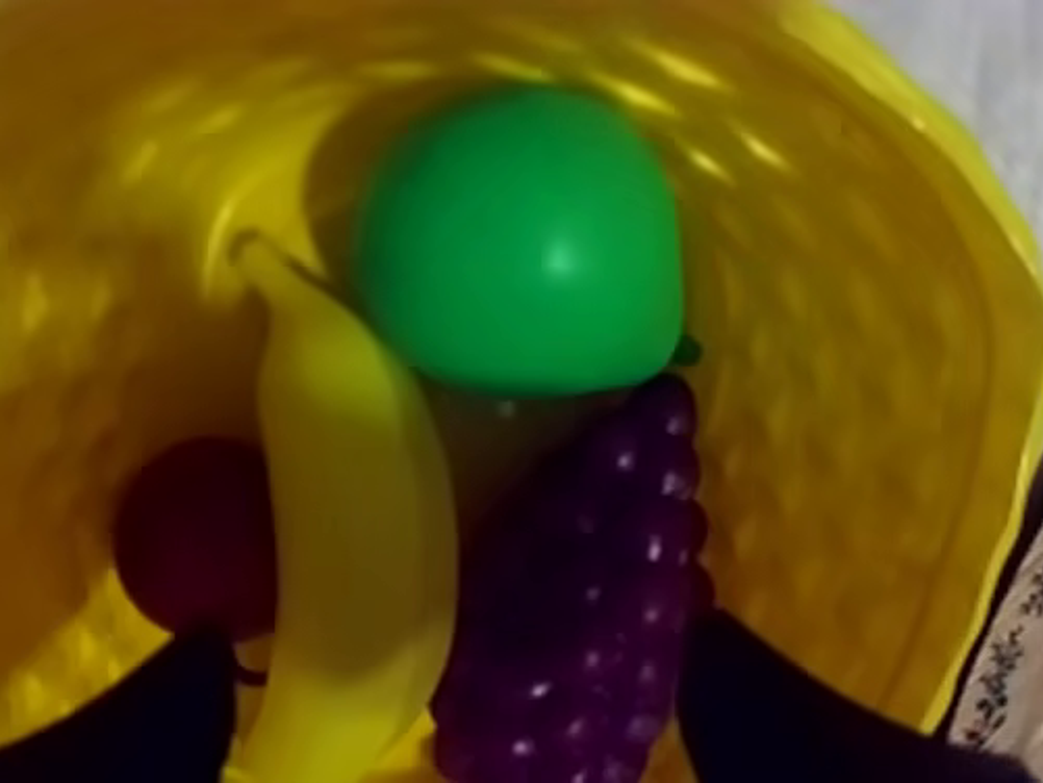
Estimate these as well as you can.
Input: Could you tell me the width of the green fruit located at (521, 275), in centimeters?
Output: 6.6 centimeters
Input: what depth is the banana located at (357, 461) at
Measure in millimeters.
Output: 172 millimeters
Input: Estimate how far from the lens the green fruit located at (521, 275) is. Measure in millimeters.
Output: 151 millimeters
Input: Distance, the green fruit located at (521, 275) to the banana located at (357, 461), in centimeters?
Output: 5.4 centimeters
